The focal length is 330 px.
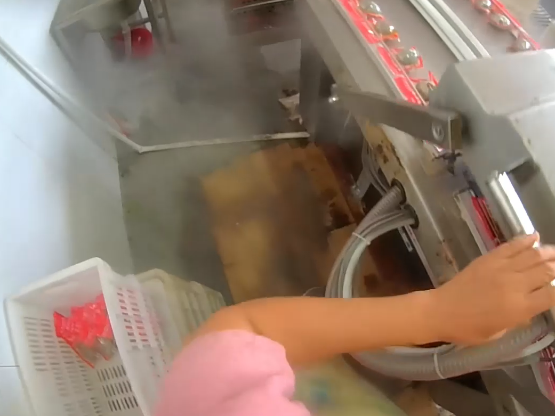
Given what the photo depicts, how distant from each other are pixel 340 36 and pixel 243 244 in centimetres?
89.1

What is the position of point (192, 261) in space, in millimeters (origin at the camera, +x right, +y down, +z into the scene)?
(-375, 227, 1379)

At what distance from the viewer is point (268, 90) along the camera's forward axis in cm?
148.6

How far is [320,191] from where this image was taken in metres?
1.397

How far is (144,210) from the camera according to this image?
4.618 feet

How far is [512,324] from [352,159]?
3.327 ft

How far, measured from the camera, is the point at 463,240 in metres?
0.538

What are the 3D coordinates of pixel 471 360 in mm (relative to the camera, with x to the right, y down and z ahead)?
(217, 187, 308)

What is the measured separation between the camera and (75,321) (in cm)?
64.2

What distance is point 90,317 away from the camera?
0.651 meters

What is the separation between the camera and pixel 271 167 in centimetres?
138.3

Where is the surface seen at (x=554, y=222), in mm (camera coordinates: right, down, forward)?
(307, 20, 273)

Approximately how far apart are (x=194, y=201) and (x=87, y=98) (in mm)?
671

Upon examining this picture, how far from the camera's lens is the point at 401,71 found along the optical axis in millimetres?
626

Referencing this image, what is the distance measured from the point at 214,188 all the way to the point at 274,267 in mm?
416

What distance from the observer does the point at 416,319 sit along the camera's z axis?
0.261 m

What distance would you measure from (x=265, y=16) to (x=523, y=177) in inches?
41.97
